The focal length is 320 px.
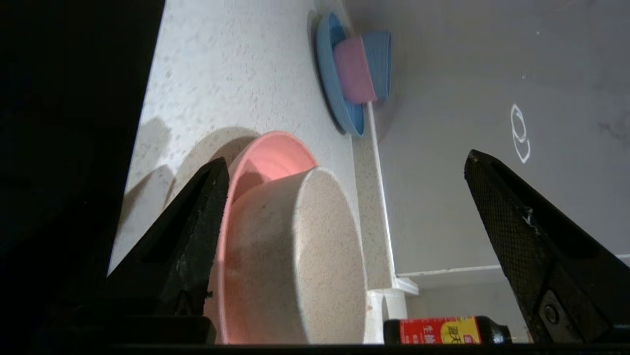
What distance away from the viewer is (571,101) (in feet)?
1.574

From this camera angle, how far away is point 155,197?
0.139 metres

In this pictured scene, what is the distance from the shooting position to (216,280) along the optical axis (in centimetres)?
12.7

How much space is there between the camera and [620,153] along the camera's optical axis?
434 mm

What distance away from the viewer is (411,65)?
1.983 ft

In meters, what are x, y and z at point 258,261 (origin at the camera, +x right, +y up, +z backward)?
(-0.023, -0.032, -0.130)

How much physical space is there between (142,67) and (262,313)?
0.115 meters

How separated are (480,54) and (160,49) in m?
0.569

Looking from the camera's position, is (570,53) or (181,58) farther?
(570,53)

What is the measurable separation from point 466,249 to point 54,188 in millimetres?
490

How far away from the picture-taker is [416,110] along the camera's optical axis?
22.69 inches

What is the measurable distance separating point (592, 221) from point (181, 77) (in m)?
0.523

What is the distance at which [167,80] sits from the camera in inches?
6.22

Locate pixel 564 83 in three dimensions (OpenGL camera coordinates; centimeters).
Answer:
(39.1, 15.4, -49.2)

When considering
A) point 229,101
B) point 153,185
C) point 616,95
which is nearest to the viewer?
point 153,185

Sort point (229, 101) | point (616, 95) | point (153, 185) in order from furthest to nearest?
point (616, 95)
point (229, 101)
point (153, 185)

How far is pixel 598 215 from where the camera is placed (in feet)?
1.387

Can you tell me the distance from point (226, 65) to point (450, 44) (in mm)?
508

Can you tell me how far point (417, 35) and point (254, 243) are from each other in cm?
58.5

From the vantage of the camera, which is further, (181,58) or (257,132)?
(257,132)

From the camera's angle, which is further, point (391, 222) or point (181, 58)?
point (391, 222)

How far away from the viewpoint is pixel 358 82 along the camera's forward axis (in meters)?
0.492

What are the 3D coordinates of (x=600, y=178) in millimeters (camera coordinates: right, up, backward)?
(394, 5, -434)
